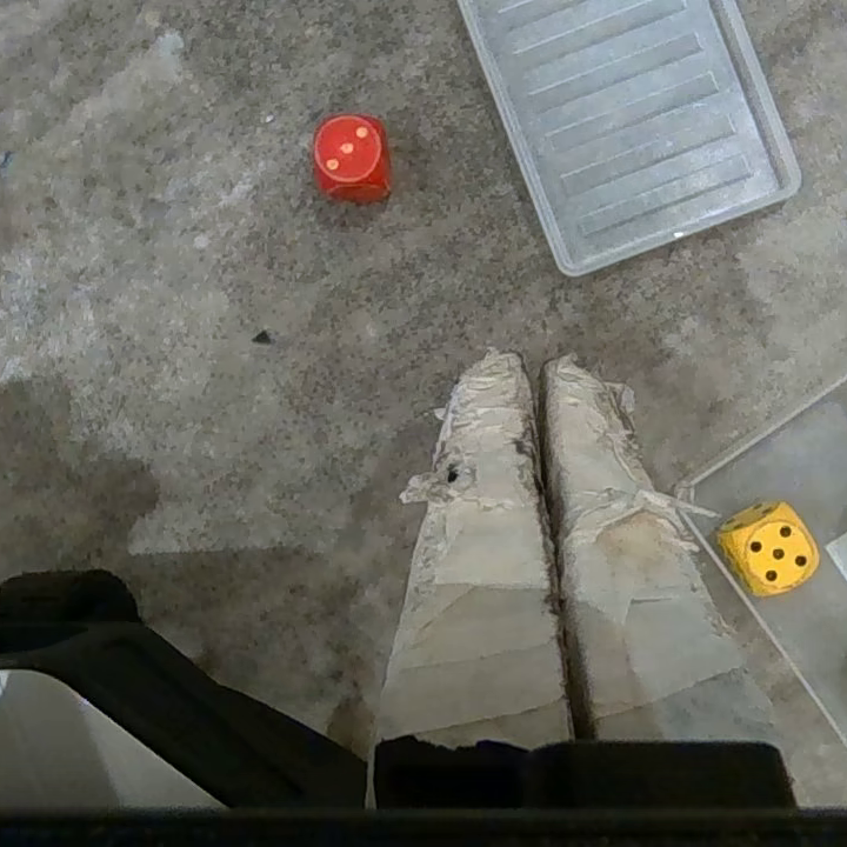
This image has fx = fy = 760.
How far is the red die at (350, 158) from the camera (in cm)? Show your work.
Real span ≈ 5.1 cm
Opposite edges: (314, 158), (388, 158)
Span in the image = 388 - 314 = 74 px
Distance = focal length * real span / span in the image = 760 * 5.1 / 74 = 52.4 cm
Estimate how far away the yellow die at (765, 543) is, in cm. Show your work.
Real span ≈ 5.9 cm
Opposite edges: (744, 510), (794, 586)
Span in the image = sqrt((794 - 744)^2 + (586 - 510)^2) = 91 px
Distance = focal length * real span / span in the image = 760 * 5.9 / 91 = 49.3 cm
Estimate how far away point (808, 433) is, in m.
0.547
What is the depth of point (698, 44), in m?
0.549
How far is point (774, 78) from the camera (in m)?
0.548
